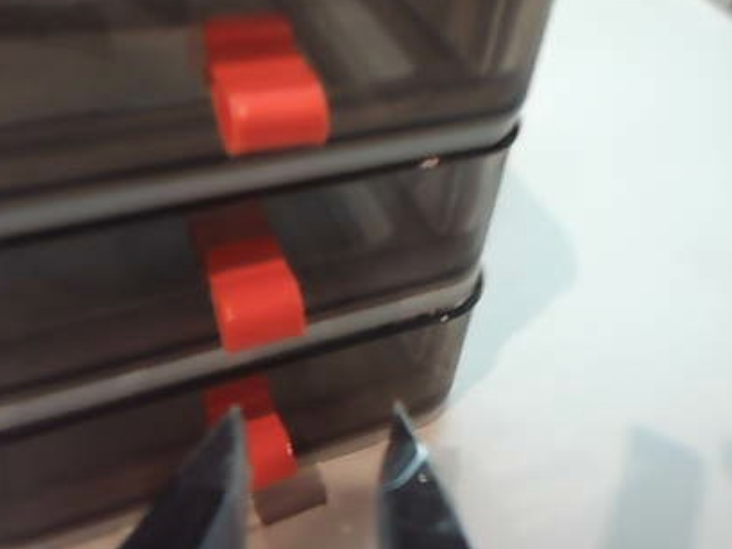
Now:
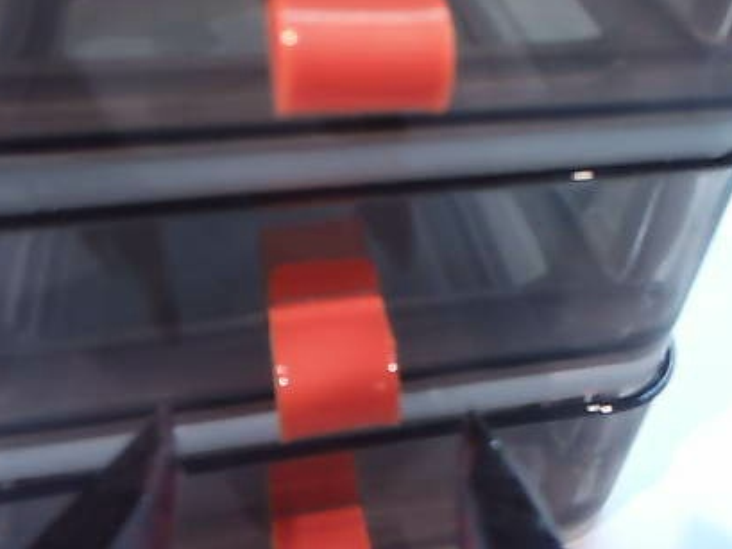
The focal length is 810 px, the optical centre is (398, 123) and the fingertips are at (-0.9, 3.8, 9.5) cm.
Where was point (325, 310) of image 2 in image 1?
[247, 272]
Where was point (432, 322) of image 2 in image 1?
[321, 274]
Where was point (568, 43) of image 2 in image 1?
[396, 80]
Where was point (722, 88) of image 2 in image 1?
[490, 102]
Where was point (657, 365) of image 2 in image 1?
[473, 285]
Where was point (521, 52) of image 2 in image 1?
[368, 90]
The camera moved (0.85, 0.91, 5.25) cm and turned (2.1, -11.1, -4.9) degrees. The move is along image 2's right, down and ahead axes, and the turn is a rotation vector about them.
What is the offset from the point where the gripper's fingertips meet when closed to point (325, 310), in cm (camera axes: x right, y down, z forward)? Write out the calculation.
Same point in image 1: (247, 272)
Lens distortion: small
Without the rotation = (247, 272) rotated by (-2.1, 11.1, 4.9) degrees = (392, 293)
Parallax in x = 392 - 325 = 67 px
Pixels from centre = 392 - 398 = -6 px
Depth = (focal length * move right - pixels from centre * move ahead) / parallax = (810 * 0.85 - (-6) * 5.25) / 67 = (688.5 - (-31.5)) / 67 = 720 / 67 = 10.7 cm
Right of the camera = (x - centre x) * depth / focal length = (325 - 398) * 10.7 / 810 = -1.0 cm
Down from the camera = (y - centre y) * depth / focal length = (310 - 123) * 10.7 / 810 = 2.5 cm
Offset = (right, down, depth) - fingertips = (-1.0, 2.5, 10.7) - (-0.9, 3.8, 9.5) = (-0.1, -1.3, 1.2) cm
Would closing now pinch that exact spot? no
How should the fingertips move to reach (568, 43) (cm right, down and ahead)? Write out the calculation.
Same point in image 1: (396, 80)
Lens distortion: small
Without the rotation = (396, 80) rotated by (-2.1, 11.1, 4.9) degrees = (557, 116)
Parallax in y = 116 - 43 = 73 px
Pixels from centre = 116 - 123 = -7 px
Depth = (focal length * move down - pixels from centre * move ahead) / parallax = (810 * 0.91 - (-7) * 5.25) / 73 = (737.1 - (-36.75)) / 73 = 773.85 / 73 = 10.6 cm
Right of the camera = (x - centre x) * depth / focal length = (568 - 398) * 10.6 / 810 = 2.2 cm
Down from the camera = (y - centre y) * depth / focal length = (43 - 123) * 10.6 / 810 = -1.0 cm
Offset = (right, down, depth) - fingertips = (2.2, -1.0, 10.6) - (-0.9, 3.8, 9.5) = (3.1, -4.8, 1.1) cm
Would closing now pinch that exact spot? no
